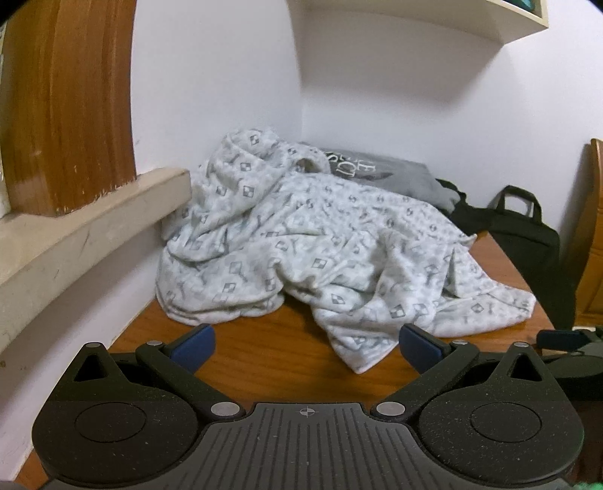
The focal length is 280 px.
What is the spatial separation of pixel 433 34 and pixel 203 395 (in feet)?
2.571

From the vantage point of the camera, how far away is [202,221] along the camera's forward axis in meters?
0.224

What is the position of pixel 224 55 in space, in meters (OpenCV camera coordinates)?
(-0.101, -0.242, 0.267)

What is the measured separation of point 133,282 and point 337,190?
237 mm

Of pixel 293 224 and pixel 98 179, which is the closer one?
pixel 98 179

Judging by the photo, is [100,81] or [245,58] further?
[245,58]

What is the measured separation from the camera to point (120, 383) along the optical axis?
0.062 meters

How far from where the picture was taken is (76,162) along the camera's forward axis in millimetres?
113

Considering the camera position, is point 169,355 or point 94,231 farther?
point 94,231

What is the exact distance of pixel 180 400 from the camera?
60mm

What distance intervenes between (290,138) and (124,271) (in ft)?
1.679

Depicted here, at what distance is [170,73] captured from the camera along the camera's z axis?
0.616 feet

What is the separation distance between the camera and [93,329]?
0.151 m

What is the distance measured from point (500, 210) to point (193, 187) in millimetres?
726

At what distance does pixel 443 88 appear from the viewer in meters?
0.546

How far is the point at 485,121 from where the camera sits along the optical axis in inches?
22.03

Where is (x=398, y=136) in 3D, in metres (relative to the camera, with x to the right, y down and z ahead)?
(0.226, -0.300, 0.637)

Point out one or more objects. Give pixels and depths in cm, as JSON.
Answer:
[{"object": "patterned white garment", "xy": [302, 241], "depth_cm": 23.1}, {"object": "wooden table", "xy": [264, 347], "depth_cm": 19.9}, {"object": "black bag", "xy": [528, 234], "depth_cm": 59.2}, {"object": "pale ledge", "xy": [87, 241], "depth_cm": 11.1}, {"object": "grey printed shirt", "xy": [381, 172], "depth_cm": 48.8}]
